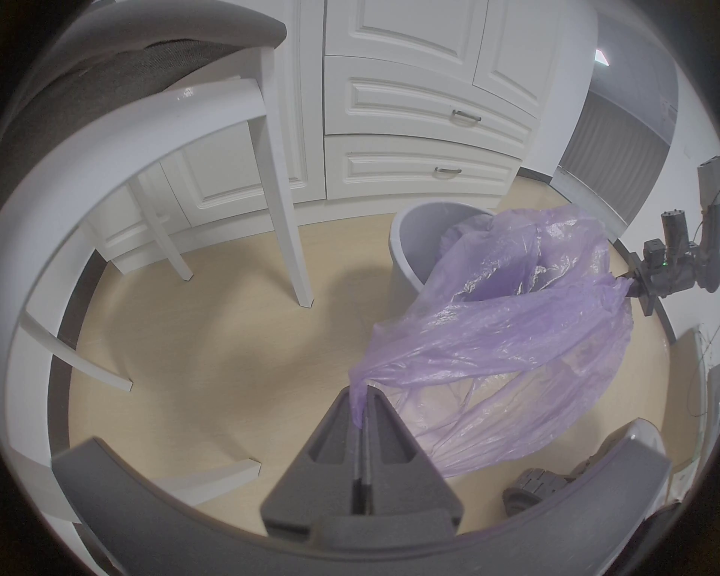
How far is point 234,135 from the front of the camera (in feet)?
1.018

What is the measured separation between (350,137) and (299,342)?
0.488 metres

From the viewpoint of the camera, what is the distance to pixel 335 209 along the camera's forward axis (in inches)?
22.44

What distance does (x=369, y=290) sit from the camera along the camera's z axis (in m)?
0.455

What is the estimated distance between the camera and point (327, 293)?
1.452 ft

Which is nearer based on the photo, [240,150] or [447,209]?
[447,209]

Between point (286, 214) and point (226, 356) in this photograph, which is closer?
point (286, 214)

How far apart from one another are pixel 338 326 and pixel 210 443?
338 millimetres

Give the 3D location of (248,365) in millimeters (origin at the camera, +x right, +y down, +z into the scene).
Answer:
(-216, 149, 329)

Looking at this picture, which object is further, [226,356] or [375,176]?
[375,176]

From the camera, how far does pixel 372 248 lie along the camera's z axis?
1.773 feet

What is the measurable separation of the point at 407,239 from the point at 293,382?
0.306 meters

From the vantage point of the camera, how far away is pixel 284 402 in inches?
11.74

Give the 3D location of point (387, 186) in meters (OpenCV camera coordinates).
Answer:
(0.085, -0.313, 0.549)

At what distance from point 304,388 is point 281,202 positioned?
0.300m

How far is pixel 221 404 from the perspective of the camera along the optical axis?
0.912 feet

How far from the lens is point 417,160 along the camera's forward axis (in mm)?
500

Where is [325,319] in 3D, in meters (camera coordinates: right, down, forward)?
(-0.073, 0.064, 0.403)

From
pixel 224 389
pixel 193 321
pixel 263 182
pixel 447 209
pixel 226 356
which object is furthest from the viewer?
pixel 193 321

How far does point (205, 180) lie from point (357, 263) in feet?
1.461

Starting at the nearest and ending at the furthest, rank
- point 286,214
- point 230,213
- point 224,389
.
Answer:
point 286,214 → point 224,389 → point 230,213

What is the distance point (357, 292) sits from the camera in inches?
17.67

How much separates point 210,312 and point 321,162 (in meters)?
0.458
